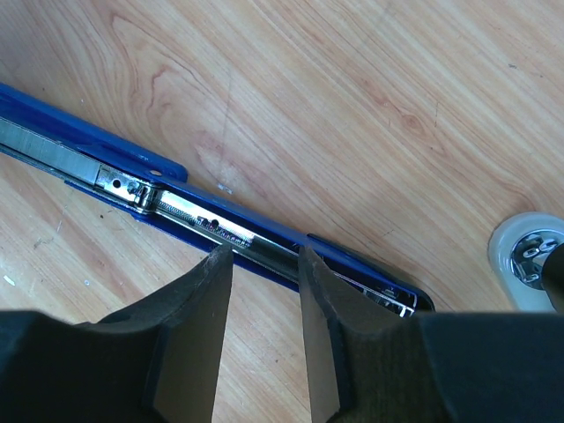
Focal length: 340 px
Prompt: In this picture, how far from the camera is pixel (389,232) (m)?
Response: Estimated at 0.174 meters.

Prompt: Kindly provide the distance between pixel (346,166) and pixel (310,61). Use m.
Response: Close to 0.056 meters.

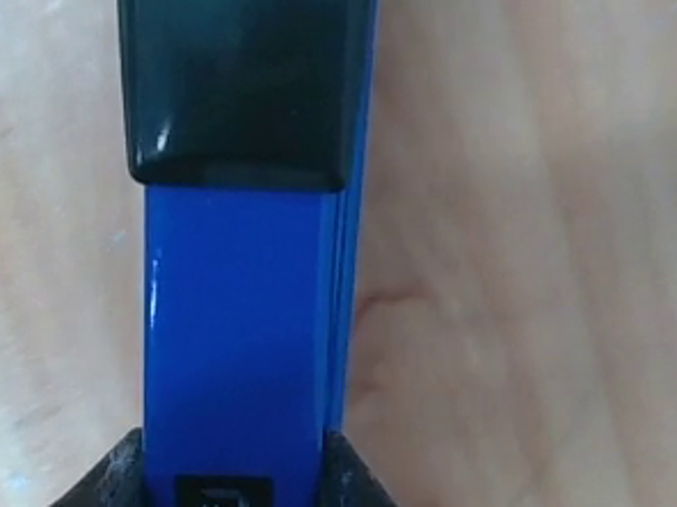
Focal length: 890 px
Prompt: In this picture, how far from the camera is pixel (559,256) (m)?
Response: Estimated at 0.157 meters.

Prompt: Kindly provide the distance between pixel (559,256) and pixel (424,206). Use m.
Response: Close to 0.025 meters.

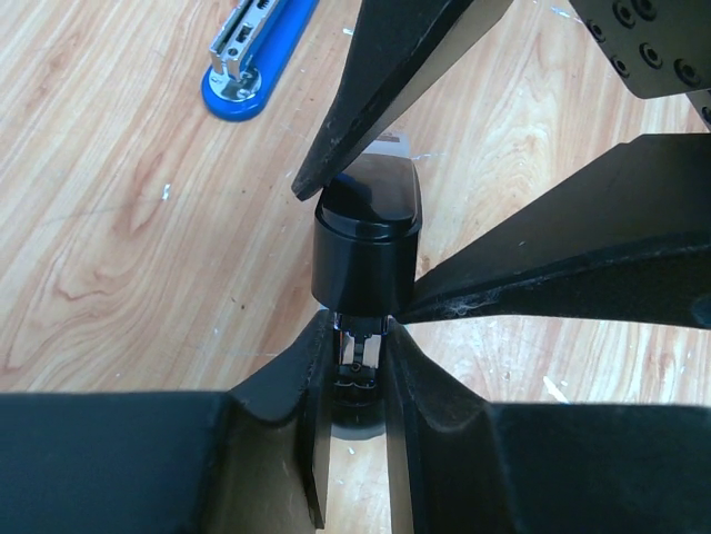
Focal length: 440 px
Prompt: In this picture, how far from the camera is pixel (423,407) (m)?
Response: Estimated at 0.073 meters.

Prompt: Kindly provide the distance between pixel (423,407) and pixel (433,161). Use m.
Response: Close to 0.208 meters.

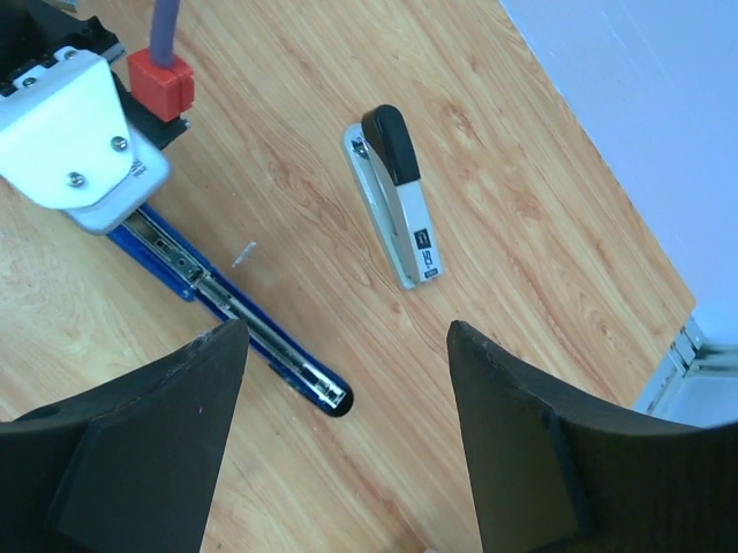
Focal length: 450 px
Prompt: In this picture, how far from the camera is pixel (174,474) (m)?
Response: Estimated at 0.094 meters.

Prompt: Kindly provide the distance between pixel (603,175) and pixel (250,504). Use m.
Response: Close to 0.507 meters.

